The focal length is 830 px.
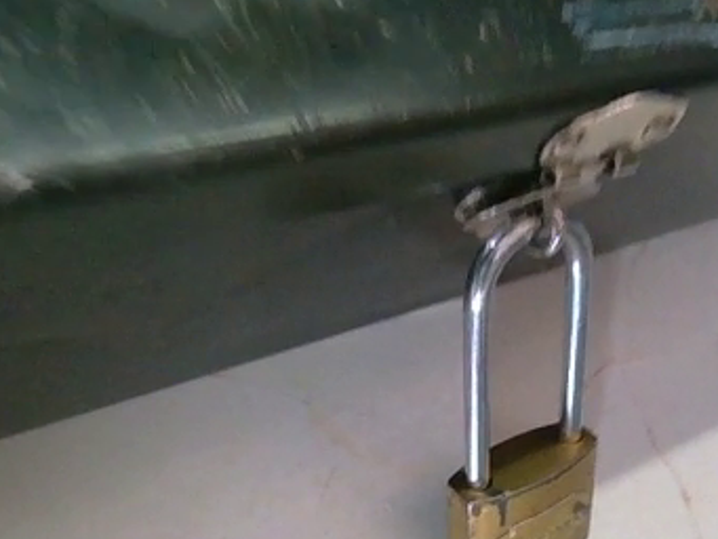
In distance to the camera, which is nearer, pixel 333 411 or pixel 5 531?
pixel 5 531

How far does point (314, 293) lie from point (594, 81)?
0.06 metres

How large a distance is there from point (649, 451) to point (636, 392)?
0.01 metres

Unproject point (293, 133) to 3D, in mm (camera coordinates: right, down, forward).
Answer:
(-6, -12, 79)

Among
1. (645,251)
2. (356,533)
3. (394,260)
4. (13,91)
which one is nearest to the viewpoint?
(13,91)

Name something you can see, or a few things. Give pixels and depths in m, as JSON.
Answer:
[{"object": "dark painted box", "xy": [207, 57], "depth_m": 0.079}, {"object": "small brass padlock", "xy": [523, 516], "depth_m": 0.139}]

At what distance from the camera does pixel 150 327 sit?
0.11m

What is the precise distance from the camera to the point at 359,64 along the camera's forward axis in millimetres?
85

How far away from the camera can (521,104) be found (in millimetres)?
91

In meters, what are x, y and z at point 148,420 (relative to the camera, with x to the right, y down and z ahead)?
(-0.037, 0.027, 0.149)

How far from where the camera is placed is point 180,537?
14.2 centimetres

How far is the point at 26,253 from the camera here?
76 mm

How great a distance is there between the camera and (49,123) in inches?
2.82

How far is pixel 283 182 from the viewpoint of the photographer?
0.08m

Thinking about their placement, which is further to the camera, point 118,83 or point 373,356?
point 373,356

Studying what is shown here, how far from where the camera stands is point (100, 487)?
14.2 centimetres
